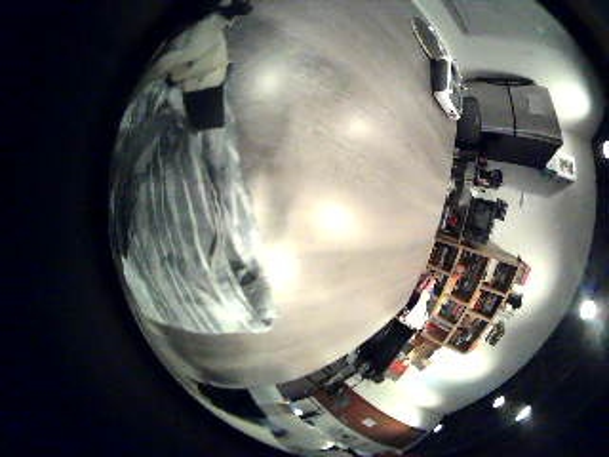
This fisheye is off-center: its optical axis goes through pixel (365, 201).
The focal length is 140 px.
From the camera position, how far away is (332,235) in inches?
6.53

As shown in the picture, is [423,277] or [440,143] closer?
[440,143]

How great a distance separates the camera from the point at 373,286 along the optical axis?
26.0 centimetres

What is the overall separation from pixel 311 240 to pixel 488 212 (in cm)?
199.0

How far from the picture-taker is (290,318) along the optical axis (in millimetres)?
140

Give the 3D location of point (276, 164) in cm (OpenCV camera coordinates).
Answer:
(-7.6, -3.2, 10.9)

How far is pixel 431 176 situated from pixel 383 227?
205mm

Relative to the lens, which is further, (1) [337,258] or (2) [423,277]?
(2) [423,277]

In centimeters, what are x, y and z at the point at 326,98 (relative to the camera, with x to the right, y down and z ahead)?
(-4.0, -10.7, 12.5)

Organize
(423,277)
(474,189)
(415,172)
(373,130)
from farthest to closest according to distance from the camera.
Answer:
(474,189), (423,277), (415,172), (373,130)

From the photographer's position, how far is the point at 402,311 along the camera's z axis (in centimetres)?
115.1

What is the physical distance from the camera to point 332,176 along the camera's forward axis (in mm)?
151

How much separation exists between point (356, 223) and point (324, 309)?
14.3cm

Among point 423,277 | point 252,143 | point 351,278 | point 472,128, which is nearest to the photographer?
point 252,143

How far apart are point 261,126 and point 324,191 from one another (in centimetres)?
8.6

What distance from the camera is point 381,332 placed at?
1.480 meters

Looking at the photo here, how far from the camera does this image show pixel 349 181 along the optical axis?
6.64 inches

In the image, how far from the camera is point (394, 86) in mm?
189

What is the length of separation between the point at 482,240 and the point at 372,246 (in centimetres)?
176.3

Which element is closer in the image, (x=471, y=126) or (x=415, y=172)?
(x=415, y=172)

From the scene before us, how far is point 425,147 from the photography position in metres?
0.293

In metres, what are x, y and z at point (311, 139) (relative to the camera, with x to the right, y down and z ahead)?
(-0.052, -0.059, 0.126)

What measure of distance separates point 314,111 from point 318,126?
0.016 m
